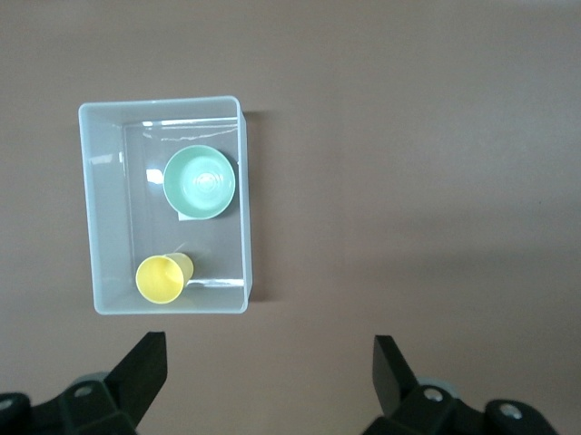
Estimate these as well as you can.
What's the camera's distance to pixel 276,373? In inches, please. 25 in.
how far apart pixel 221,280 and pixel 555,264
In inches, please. 23 in.
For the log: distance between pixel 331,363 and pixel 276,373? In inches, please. 4 in.
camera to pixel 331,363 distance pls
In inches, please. 25 in.
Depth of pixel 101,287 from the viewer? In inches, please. 21 in.
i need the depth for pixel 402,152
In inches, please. 23 in.
